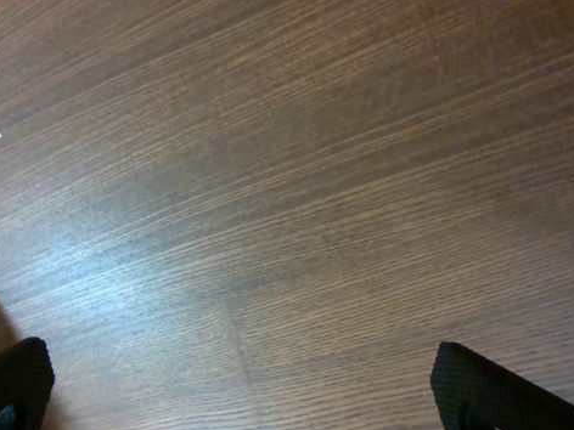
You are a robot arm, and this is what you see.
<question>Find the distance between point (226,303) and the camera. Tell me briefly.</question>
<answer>I'd estimate 253 millimeters.</answer>
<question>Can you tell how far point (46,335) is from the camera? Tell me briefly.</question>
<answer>It's about 280 millimeters away.</answer>
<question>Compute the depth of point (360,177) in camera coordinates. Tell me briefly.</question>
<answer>I'd say 236 millimeters.</answer>
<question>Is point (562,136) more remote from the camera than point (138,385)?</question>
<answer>No.</answer>
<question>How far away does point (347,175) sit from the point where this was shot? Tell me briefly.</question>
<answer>Close to 237 millimeters.</answer>
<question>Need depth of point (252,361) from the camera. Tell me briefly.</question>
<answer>251 millimeters.</answer>
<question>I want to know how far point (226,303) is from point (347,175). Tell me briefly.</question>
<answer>Just about 110 millimeters.</answer>
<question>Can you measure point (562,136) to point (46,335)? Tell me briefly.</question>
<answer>Just about 354 millimeters.</answer>
